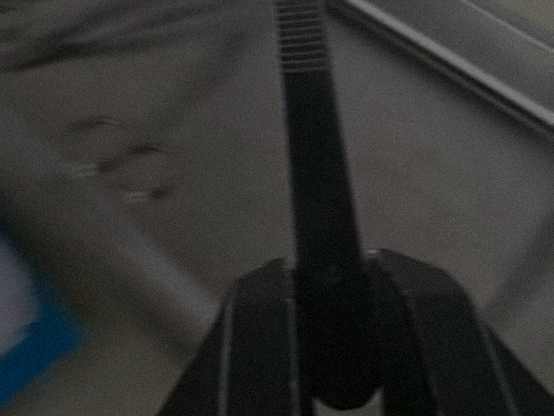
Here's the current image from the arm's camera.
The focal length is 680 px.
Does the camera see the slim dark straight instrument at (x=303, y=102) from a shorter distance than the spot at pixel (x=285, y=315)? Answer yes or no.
no

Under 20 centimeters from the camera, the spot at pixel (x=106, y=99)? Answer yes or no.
no

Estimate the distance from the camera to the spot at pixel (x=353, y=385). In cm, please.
8.4 centimeters

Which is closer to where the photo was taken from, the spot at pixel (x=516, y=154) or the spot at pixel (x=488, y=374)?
the spot at pixel (x=488, y=374)

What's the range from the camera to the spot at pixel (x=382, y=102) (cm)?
29.4 centimeters

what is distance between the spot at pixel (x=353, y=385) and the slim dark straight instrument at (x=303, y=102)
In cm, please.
5.3 centimeters

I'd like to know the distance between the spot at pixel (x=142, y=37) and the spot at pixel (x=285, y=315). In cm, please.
24.4 centimeters

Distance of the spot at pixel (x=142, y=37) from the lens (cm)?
29.8 centimeters

